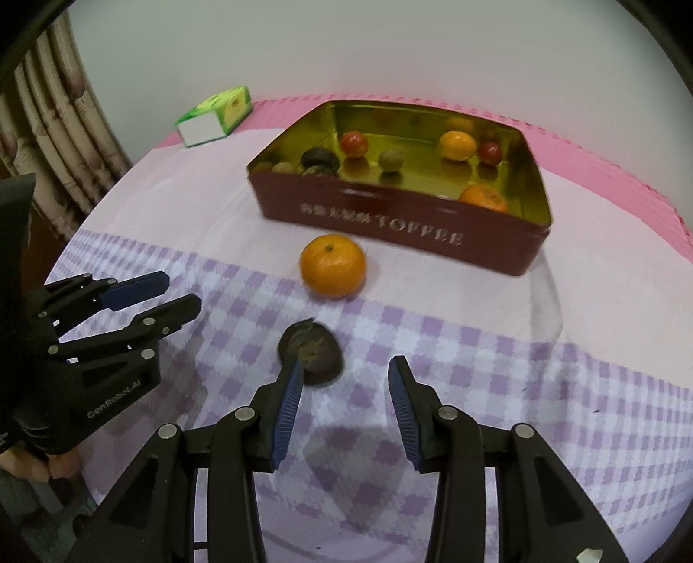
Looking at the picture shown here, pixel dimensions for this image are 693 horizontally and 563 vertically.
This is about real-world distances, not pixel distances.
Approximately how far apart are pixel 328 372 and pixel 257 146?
0.325m

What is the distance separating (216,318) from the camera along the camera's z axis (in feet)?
0.584

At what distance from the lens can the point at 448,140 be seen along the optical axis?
0.229 m

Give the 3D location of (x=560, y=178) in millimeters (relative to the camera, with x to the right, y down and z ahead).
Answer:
(272, -147, 231)

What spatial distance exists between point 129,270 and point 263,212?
17.1cm

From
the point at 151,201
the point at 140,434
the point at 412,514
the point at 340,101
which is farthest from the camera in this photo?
the point at 151,201

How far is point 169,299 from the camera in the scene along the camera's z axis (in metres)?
0.192

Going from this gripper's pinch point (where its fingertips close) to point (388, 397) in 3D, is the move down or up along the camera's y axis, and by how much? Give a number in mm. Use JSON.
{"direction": "down", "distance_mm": 21}

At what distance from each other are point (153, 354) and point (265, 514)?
0.107m

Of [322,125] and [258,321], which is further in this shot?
[322,125]

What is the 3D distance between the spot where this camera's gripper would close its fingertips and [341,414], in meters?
0.031

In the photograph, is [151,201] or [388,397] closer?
[388,397]

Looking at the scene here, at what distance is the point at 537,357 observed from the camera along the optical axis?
13.5cm

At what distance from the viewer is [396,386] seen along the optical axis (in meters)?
0.103

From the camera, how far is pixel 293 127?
0.755ft

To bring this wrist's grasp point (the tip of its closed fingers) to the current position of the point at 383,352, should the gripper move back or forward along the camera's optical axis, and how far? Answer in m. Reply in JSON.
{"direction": "forward", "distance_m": 0.024}

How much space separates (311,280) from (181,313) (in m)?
0.086

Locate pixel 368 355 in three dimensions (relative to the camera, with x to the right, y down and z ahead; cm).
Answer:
(1.3, 3.6, 15.4)

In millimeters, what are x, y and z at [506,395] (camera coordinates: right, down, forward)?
(95, 60, 129)

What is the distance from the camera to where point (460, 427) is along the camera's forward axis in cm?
6.8

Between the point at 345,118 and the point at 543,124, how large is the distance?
34.6 cm

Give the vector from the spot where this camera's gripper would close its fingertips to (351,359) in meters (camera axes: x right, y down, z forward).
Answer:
(0.002, 0.002, 0.024)

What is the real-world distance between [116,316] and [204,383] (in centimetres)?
14.5

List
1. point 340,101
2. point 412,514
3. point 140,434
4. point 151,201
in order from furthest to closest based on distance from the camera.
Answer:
1. point 151,201
2. point 340,101
3. point 140,434
4. point 412,514

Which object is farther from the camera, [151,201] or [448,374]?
[151,201]

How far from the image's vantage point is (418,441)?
0.069 metres

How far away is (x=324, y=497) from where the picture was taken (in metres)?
0.112
